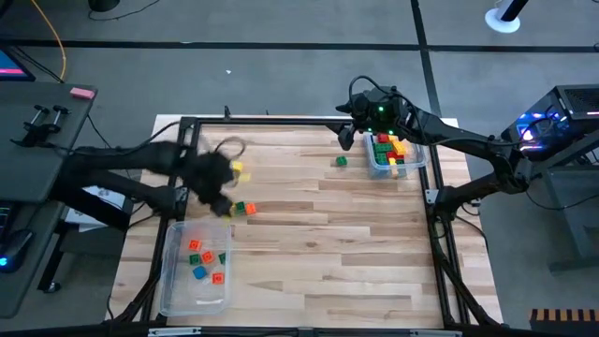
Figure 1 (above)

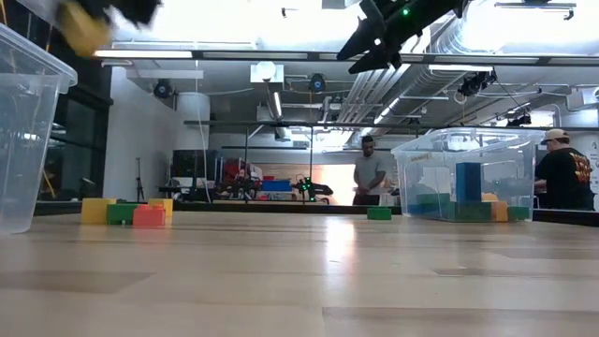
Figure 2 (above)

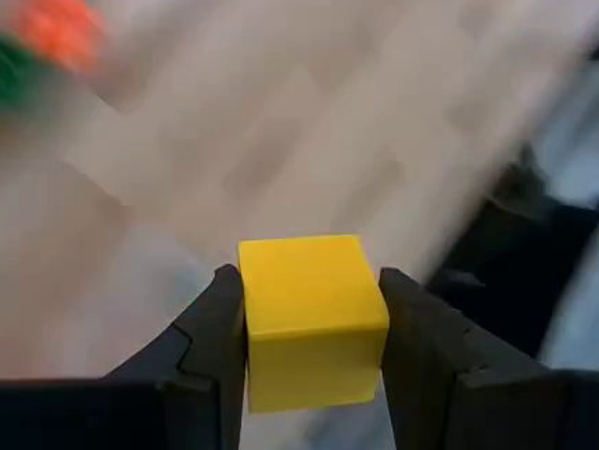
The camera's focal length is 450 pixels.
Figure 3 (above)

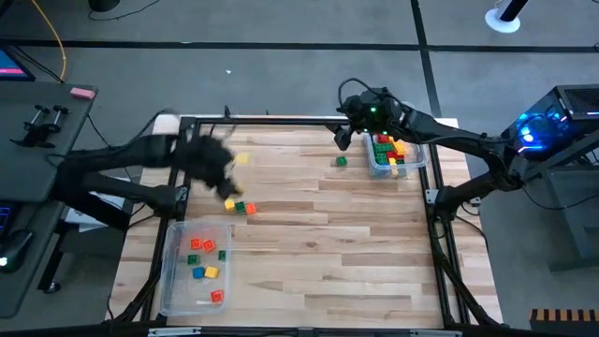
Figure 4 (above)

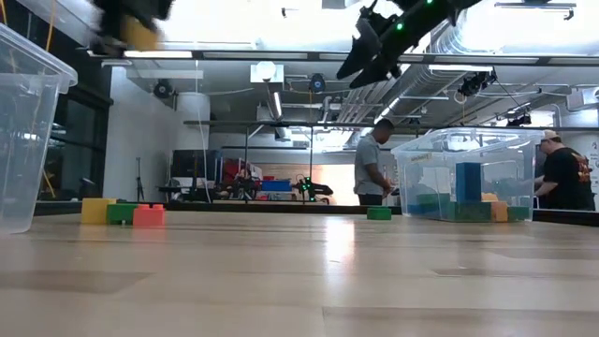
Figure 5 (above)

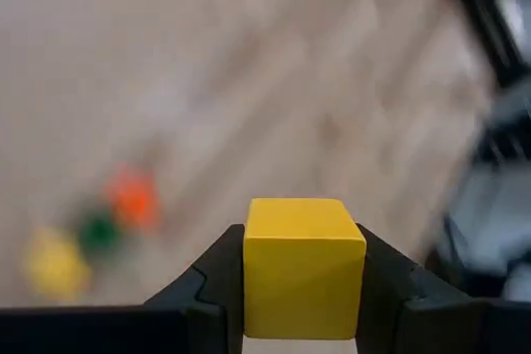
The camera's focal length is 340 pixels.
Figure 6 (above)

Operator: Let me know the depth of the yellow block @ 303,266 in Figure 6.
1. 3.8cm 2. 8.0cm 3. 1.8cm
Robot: 2. 8.0cm
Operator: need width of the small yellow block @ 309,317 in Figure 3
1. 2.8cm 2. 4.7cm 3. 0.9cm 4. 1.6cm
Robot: 1. 2.8cm
